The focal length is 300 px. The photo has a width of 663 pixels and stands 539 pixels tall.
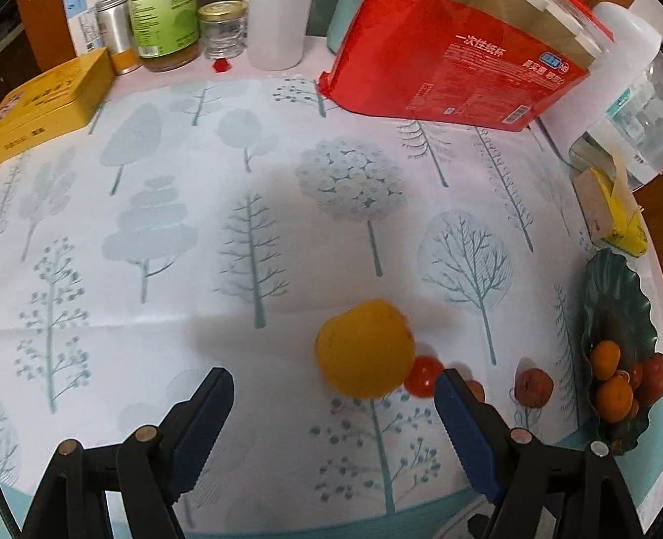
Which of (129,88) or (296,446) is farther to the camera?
(129,88)

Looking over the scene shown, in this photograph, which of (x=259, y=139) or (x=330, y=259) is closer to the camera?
(x=330, y=259)

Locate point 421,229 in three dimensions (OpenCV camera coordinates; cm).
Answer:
(6.9, -3.2, 22.7)

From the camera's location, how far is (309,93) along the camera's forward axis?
266 millimetres

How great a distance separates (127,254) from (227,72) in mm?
220

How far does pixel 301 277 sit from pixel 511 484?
16.4 cm

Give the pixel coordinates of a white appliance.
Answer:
[629,82]

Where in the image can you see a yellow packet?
[621,215]

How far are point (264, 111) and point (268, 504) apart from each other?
303 millimetres

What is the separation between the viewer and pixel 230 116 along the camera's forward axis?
237 millimetres

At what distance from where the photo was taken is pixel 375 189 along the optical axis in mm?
232

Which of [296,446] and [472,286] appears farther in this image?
[472,286]

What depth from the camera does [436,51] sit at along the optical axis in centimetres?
18.2

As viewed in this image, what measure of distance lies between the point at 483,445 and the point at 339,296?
13.6 cm

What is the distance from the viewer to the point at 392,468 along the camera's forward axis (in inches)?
6.25

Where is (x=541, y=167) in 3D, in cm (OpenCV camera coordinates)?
(27.2, -13.9, 31.0)

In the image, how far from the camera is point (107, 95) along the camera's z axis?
23.0 centimetres

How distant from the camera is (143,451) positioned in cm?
5.8

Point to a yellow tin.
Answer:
[46, 106]

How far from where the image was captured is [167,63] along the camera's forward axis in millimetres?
245
